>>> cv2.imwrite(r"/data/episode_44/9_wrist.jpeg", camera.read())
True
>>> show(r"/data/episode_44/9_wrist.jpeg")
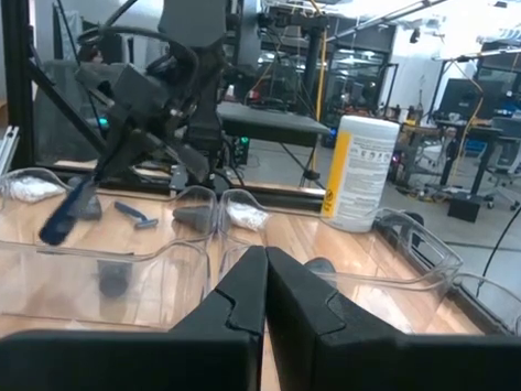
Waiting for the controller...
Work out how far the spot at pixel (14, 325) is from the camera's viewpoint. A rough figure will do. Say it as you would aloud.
Thirteen inches.

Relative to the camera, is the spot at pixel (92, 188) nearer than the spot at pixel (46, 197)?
Yep.

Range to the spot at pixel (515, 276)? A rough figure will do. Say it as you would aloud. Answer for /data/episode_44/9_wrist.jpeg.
One hundred twenty-one inches.

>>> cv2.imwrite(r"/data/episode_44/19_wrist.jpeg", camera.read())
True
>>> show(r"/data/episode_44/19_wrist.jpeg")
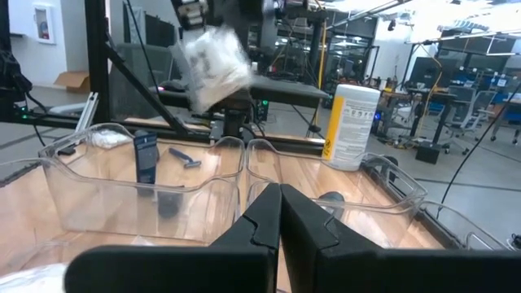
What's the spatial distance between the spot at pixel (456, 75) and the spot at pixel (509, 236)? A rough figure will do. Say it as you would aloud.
One hundred forty inches.

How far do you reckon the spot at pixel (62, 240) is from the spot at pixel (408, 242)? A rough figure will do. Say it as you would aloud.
Twenty inches.

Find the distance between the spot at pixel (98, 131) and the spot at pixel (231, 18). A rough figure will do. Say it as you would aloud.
Twenty inches.

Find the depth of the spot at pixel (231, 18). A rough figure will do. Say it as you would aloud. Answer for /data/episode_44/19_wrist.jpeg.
Thirteen inches.

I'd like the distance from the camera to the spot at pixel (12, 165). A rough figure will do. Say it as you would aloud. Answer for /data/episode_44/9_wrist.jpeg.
Twenty-six inches.

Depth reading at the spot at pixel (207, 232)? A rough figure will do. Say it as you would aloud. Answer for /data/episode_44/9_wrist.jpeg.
Twenty-three inches.

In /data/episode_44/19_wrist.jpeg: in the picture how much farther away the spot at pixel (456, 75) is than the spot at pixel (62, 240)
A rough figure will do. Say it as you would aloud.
One hundred seventy-six inches.

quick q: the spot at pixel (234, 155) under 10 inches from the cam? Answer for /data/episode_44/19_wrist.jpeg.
Nope.

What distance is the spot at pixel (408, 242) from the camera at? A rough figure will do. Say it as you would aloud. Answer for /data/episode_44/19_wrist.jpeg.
Seventeen inches.

